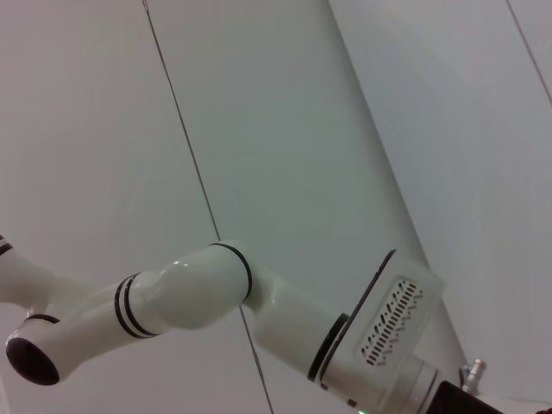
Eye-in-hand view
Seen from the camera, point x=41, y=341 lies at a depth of 511 mm.
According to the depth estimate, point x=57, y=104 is 1004 mm from the camera.
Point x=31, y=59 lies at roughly 1010 mm from the camera.
